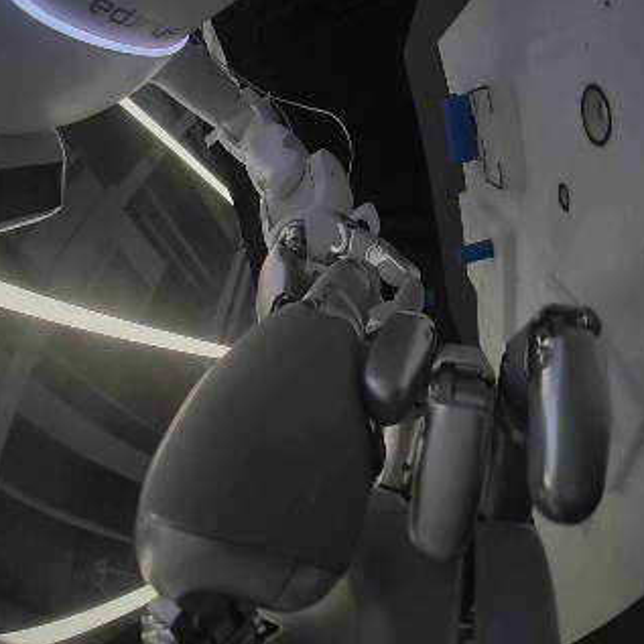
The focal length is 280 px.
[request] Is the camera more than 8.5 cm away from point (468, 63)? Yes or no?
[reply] yes
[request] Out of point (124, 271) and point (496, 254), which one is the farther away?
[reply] point (124, 271)
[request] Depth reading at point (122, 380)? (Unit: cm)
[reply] about 213 cm
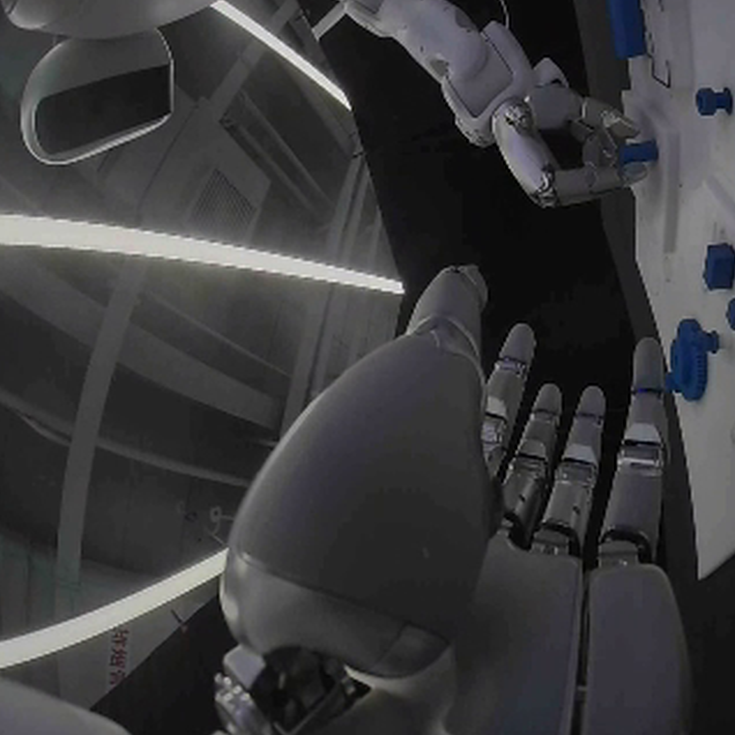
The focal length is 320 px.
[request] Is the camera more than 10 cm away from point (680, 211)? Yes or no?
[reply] yes
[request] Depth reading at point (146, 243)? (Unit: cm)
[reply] about 125 cm
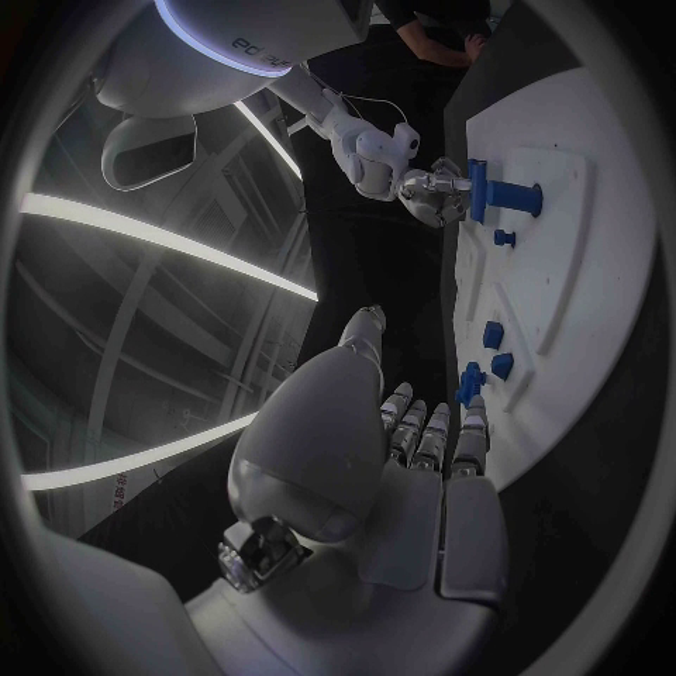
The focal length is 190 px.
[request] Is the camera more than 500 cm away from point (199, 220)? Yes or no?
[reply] no
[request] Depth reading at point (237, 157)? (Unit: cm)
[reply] about 220 cm
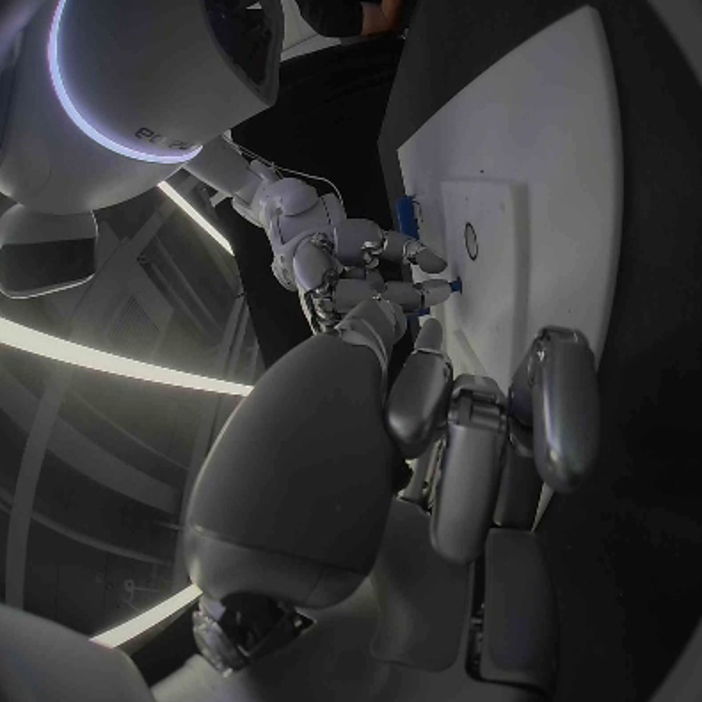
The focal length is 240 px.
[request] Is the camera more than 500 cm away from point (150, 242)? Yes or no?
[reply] no
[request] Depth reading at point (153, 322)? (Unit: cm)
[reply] about 231 cm
